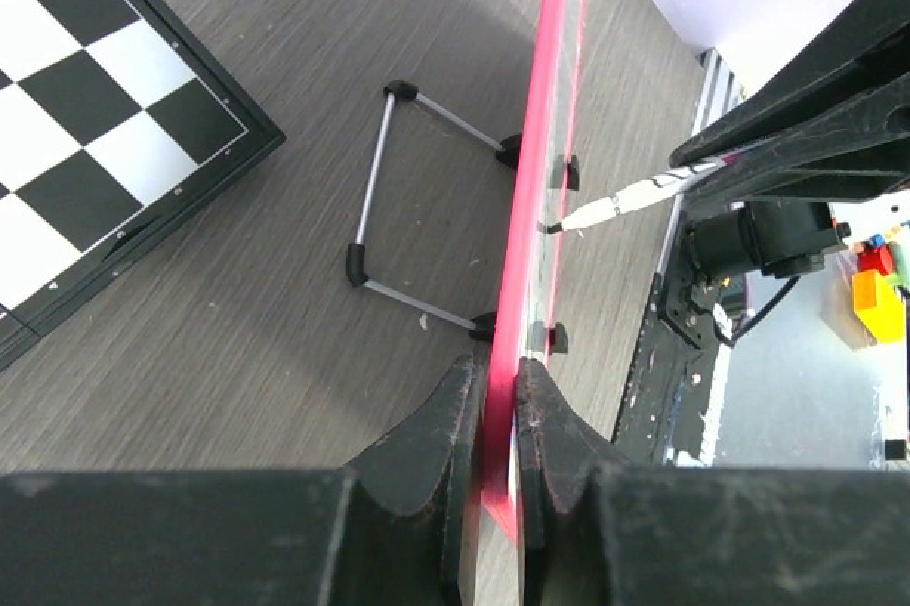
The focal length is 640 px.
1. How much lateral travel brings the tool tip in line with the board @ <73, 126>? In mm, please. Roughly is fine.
Left: 194 mm
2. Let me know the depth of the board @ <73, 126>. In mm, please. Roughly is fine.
288 mm
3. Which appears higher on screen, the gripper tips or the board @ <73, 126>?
The board @ <73, 126>
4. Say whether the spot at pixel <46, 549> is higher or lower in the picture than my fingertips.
Lower
